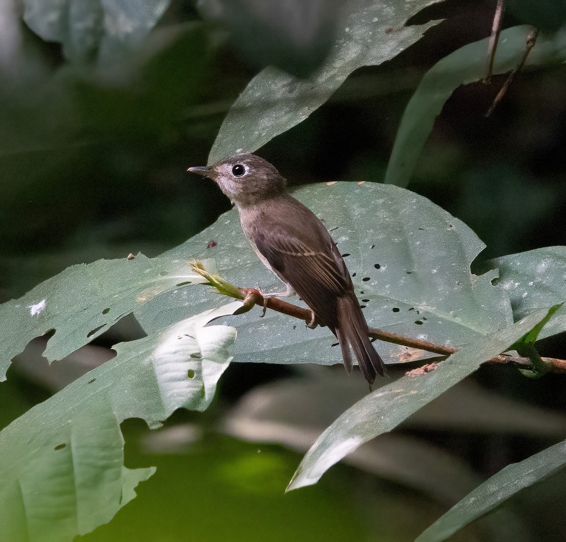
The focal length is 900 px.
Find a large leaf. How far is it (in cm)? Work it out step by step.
Position in the image: (381, 265)
Edge pixels: (135, 313), (494, 273)
Apparent size = √((494 − 135)² + (313 − 273)²) = 361 px
Physical size ≈ 16.7 cm
Distance from the camera = focal length × physical size / apparent size = 900 × 16.7 / 361 = 41.6 cm
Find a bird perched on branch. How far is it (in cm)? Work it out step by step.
Position in the image: (297, 252)
Edge pixels: (231, 157), (382, 374)
Apparent size = √((382 − 231)² + (374 − 157)²) = 264 px
Physical size ≈ 12.9 cm
Distance from the camera = focal length × physical size / apparent size = 900 × 12.9 / 264 = 44.0 cm
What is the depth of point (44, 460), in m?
0.29
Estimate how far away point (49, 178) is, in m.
0.63
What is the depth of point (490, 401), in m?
0.58
